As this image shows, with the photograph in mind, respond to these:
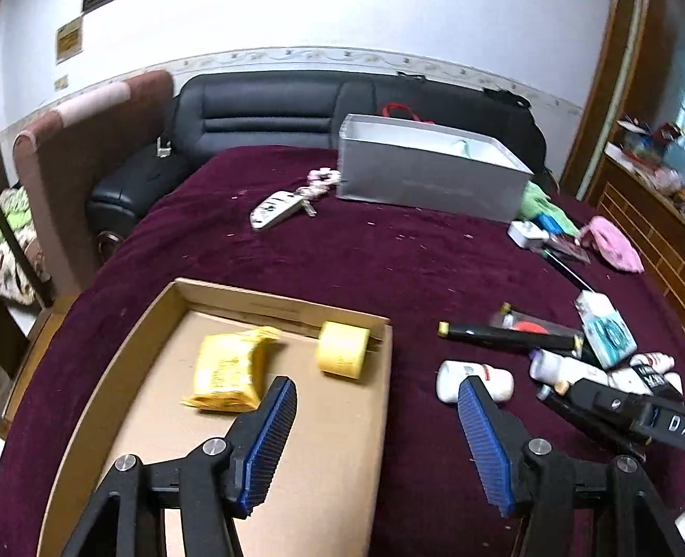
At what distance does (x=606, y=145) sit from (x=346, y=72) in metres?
1.25

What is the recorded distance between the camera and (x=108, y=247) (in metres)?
1.07

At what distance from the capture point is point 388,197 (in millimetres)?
459

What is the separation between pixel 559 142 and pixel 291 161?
168.8 cm

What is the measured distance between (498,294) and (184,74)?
1.85m

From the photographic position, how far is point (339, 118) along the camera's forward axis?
1279 millimetres

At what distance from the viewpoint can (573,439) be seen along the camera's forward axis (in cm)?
20.3

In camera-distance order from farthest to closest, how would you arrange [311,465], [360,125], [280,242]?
[360,125] → [280,242] → [311,465]

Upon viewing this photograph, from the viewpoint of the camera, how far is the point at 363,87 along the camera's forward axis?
4.086ft

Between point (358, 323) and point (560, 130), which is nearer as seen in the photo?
point (358, 323)

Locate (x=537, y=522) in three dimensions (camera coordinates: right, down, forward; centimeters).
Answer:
(3.8, 4.9, 4.2)

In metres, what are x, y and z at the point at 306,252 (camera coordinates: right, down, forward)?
(-0.042, -0.030, 0.372)

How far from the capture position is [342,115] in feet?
4.17

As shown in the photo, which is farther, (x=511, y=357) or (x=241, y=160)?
(x=241, y=160)

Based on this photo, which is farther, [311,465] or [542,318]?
[542,318]

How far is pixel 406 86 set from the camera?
1263 mm

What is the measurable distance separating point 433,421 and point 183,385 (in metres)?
0.20

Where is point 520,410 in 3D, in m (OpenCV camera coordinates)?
(0.152, 0.113, 0.230)

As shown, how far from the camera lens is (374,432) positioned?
194 millimetres

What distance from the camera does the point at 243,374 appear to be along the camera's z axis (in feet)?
0.69

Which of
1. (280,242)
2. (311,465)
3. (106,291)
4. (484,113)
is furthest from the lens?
(484,113)

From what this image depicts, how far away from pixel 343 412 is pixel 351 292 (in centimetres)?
13.3
